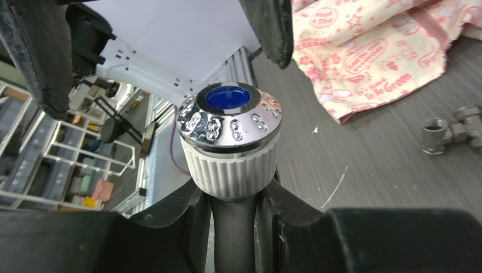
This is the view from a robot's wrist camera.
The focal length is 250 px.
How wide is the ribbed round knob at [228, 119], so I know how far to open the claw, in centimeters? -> Roughly 3.2 cm.
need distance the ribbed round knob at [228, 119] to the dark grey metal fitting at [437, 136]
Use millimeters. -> Looks like 322 mm.
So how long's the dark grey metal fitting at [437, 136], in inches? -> My estimate is 1.8 in.
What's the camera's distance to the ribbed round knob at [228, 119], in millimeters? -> Approximately 78 mm.
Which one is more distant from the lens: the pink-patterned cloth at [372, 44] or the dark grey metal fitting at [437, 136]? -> It's the pink-patterned cloth.
